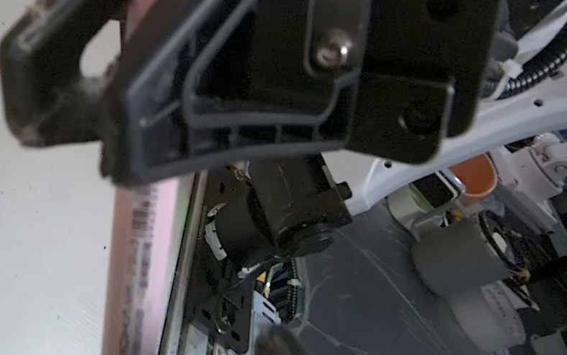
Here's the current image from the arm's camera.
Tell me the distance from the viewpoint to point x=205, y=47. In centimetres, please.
7.2 cm.
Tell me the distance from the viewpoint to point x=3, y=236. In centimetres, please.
34.5 cm.
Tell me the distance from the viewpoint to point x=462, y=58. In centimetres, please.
11.9 cm.
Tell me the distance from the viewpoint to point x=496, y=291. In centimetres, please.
88.4 cm.
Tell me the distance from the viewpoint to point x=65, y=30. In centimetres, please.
6.6 cm.
